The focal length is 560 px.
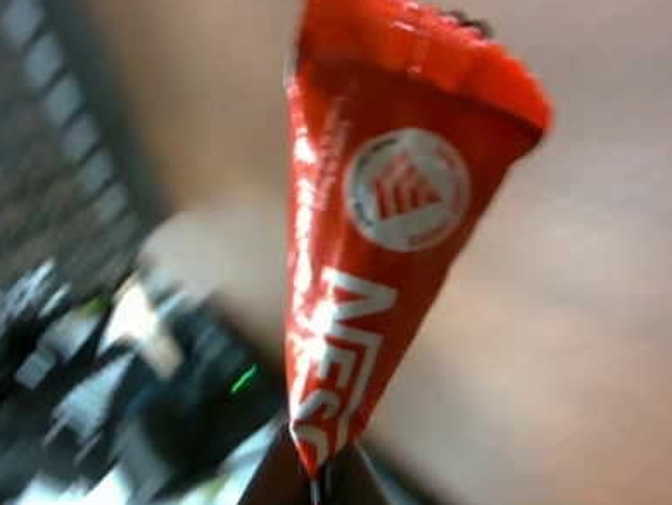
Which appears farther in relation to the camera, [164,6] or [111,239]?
[111,239]

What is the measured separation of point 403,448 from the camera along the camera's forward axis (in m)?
0.394

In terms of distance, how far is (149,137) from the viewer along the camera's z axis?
0.483 metres

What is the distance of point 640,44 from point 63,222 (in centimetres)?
50.3

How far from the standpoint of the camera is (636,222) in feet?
0.518

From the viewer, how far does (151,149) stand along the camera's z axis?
19.74 inches

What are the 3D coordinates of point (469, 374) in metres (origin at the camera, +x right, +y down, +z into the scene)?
(0.063, 0.058, 0.271)

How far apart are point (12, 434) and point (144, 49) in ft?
0.846

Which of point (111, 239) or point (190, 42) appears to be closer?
point (190, 42)

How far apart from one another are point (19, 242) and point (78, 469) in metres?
0.273

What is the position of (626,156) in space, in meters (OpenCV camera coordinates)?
(0.077, -0.025, 0.150)

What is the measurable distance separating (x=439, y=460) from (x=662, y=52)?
286 mm

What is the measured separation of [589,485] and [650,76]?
179 millimetres

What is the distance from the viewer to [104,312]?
0.384m

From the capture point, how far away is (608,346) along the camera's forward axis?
0.626ft

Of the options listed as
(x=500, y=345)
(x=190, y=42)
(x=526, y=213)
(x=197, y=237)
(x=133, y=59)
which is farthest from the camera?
(x=197, y=237)

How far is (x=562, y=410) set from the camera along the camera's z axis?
0.229 meters

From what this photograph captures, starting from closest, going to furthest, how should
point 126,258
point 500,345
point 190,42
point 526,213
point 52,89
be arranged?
point 526,213 → point 500,345 → point 190,42 → point 52,89 → point 126,258

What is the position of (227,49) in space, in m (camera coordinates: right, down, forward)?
(-0.057, -0.107, 0.290)

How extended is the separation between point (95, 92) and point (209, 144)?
0.189 metres

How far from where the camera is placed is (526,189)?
0.183 m

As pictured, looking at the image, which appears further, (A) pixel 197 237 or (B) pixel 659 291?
(A) pixel 197 237

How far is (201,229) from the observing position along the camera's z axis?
50.5 centimetres
